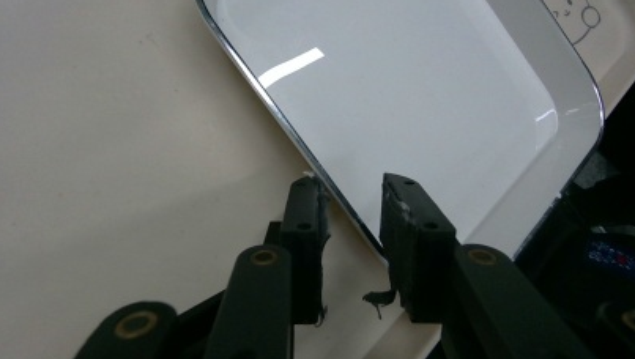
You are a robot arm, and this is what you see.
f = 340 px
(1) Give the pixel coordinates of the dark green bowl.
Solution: This photo doesn't show any dark green bowl.
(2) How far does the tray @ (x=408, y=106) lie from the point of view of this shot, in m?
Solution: The camera is 0.147 m from the tray @ (x=408, y=106).
